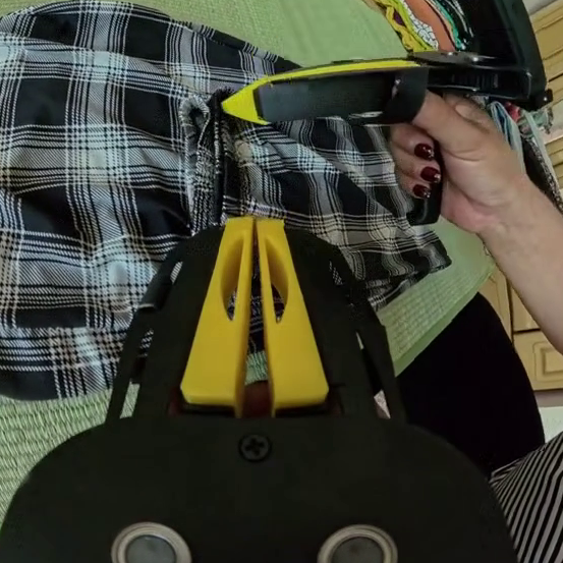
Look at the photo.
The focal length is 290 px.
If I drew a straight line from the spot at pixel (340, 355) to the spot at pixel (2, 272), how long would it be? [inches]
Roughly 7.4 inches.
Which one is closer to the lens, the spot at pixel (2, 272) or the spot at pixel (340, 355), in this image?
The spot at pixel (340, 355) is closest.
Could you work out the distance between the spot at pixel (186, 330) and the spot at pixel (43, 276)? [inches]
Around 5.2 inches.
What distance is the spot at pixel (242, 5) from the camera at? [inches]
Approximately 10.6 inches.
